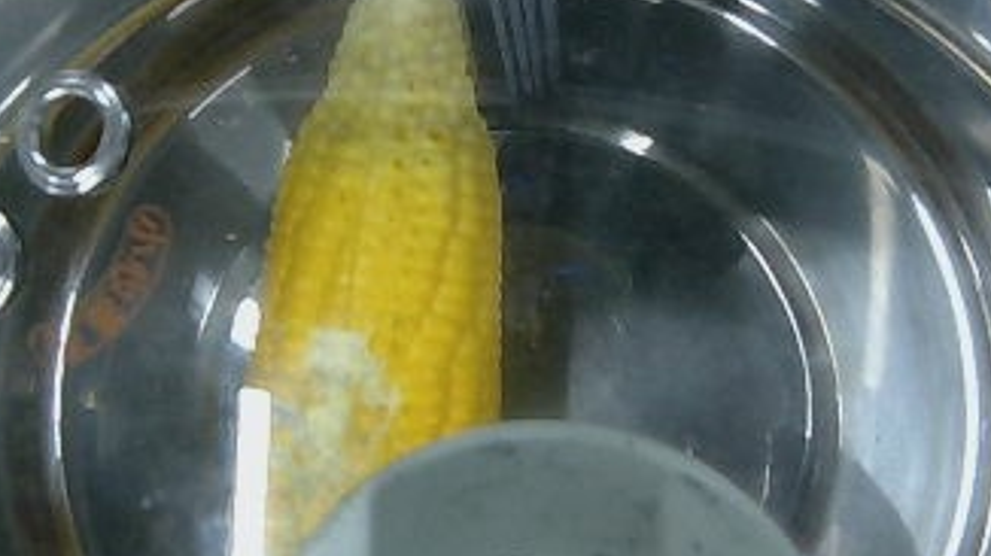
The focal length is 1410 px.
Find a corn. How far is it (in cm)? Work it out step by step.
Pixel: (372, 363)
Opposite edges: (266, 272), (496, 293)
Apparent span = √((496 - 266)² + (293 - 272)²) = 231 px
Physical span ≈ 4.1 cm
Distance from the camera = focal length × physical span / apparent span = 1410 × 4.1 / 231 = 25.0 cm
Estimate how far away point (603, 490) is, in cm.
17.0
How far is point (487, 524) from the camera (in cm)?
16.8
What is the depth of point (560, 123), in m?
0.27
